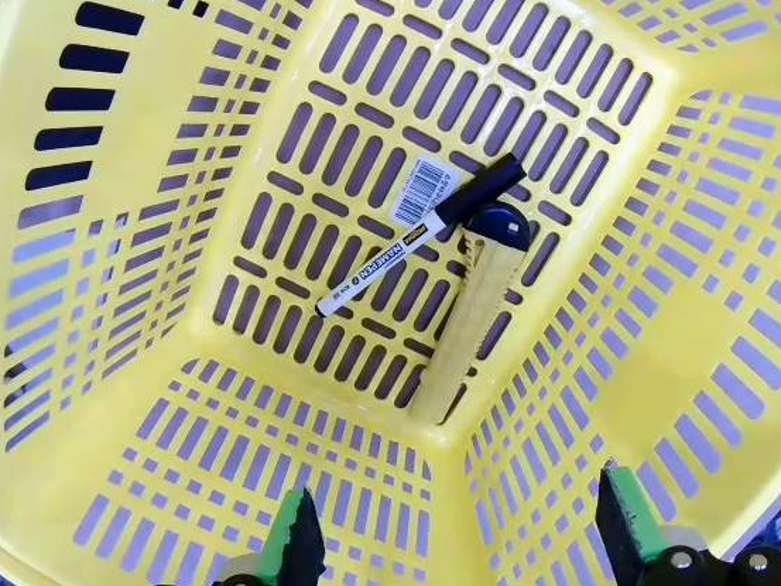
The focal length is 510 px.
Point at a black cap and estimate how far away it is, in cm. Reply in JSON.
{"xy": [492, 181], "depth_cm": 25.1}
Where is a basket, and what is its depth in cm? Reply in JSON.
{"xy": [194, 158], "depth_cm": 20.0}
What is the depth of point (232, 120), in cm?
21.2
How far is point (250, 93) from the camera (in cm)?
21.4
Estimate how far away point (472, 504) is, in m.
0.286
